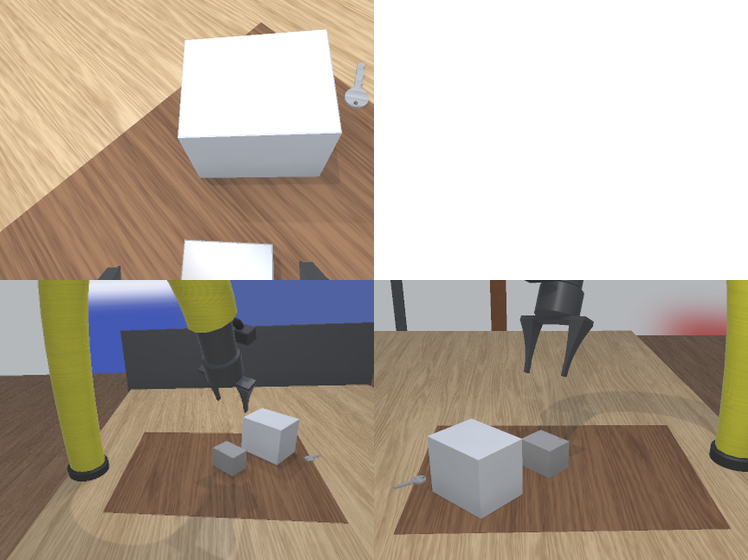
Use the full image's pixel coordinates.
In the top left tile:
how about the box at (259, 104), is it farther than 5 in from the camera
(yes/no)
Yes

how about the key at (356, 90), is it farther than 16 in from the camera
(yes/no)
No

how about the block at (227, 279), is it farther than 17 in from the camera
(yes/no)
No

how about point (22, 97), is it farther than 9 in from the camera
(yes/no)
Yes

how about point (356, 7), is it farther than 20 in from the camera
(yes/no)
No

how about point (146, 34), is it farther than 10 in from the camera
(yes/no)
Yes

